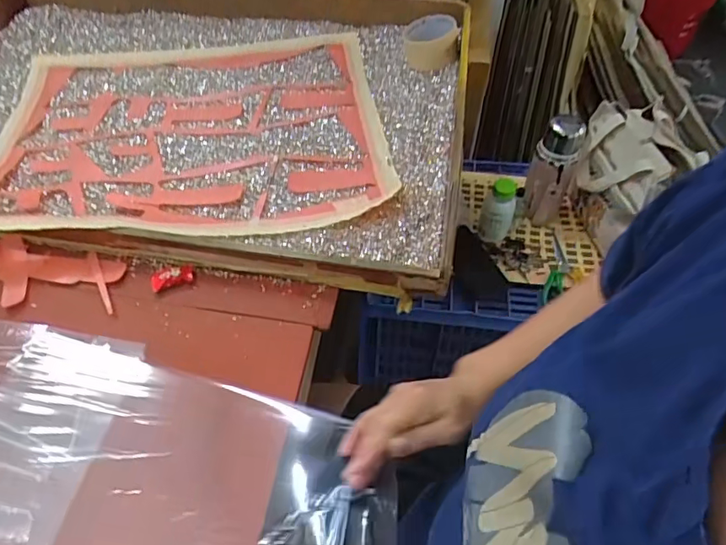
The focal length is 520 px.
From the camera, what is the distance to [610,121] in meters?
0.960

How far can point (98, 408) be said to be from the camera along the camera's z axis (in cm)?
50.4

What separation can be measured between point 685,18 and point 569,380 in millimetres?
2196

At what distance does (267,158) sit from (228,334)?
0.957 ft

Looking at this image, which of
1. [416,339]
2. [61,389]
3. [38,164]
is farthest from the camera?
[416,339]

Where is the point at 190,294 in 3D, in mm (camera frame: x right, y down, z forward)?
(-201, 25, 599)

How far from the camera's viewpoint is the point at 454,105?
2.579 ft

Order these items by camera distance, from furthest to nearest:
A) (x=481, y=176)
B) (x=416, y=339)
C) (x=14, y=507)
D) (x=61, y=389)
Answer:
1. (x=481, y=176)
2. (x=416, y=339)
3. (x=61, y=389)
4. (x=14, y=507)

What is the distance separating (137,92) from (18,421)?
23.35 inches

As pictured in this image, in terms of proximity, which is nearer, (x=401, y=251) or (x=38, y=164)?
(x=401, y=251)

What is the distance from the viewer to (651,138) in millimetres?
937

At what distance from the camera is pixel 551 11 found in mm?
1363

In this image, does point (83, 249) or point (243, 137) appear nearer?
point (83, 249)

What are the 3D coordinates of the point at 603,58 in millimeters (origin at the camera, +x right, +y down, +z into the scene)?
(636, -568, 1421)

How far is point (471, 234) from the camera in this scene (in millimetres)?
1038

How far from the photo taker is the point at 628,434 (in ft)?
0.823

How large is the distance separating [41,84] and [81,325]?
527 millimetres

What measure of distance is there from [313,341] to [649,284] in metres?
0.377

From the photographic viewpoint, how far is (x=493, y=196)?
935 millimetres

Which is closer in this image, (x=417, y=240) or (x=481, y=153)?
(x=417, y=240)

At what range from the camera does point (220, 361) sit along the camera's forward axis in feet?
1.848

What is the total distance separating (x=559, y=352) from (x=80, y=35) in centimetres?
109.8

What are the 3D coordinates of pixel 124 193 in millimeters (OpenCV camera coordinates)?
(-327, -108, 698)
